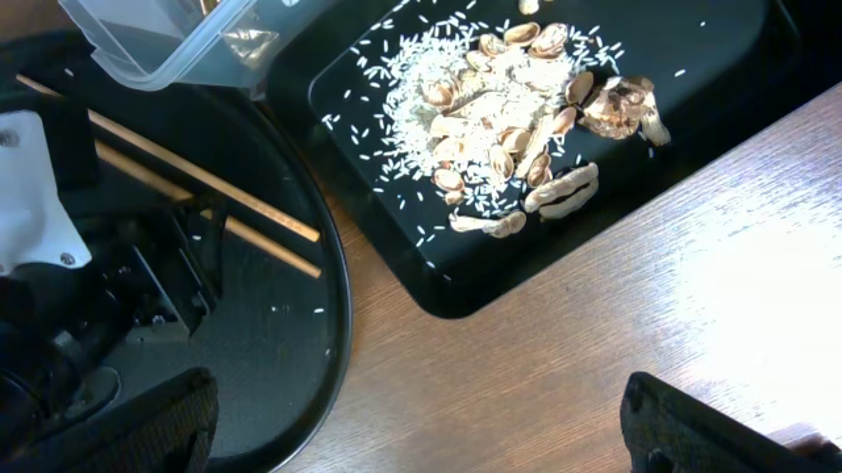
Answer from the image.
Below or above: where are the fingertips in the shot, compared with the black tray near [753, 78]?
Below.

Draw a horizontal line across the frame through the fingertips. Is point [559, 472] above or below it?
Below.

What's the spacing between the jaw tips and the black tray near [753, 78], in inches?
About 10.7 in.

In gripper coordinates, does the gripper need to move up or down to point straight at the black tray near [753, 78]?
Up.

